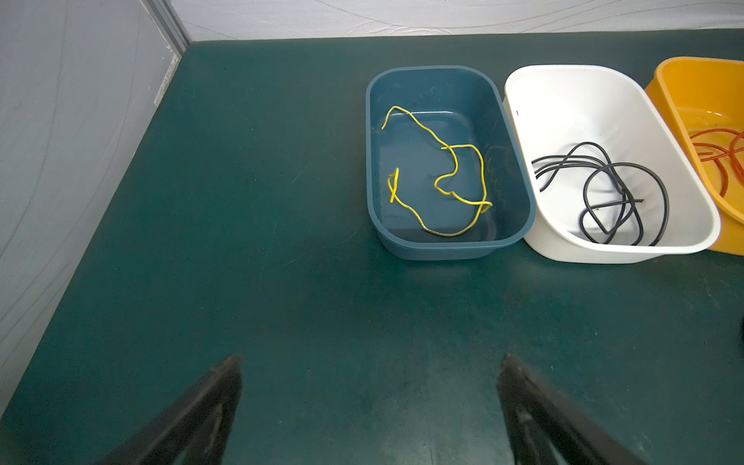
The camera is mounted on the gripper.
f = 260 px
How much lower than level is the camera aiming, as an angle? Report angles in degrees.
64 degrees

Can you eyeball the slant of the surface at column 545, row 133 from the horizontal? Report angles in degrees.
1 degree

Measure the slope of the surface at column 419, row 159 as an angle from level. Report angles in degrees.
0 degrees

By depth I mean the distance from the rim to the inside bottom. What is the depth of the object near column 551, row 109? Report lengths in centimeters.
6 cm

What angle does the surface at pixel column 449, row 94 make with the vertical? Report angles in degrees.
10 degrees

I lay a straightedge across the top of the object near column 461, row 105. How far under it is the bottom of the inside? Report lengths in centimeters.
6 cm

